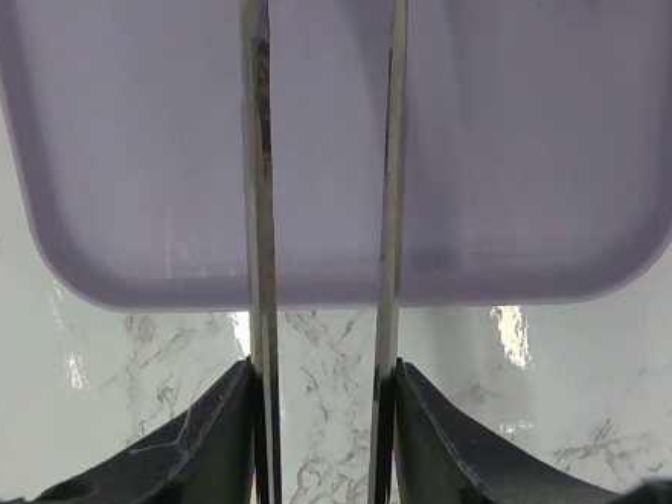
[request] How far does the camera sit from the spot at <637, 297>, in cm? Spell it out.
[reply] Twenty centimetres
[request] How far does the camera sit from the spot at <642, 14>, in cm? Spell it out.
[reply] Eighteen centimetres
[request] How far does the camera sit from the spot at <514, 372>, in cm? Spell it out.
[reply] Twenty-two centimetres
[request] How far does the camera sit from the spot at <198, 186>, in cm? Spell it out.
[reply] Twenty-one centimetres
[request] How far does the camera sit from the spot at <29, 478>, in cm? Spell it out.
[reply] Twenty-six centimetres
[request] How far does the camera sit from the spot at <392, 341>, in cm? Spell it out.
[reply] Twenty-two centimetres
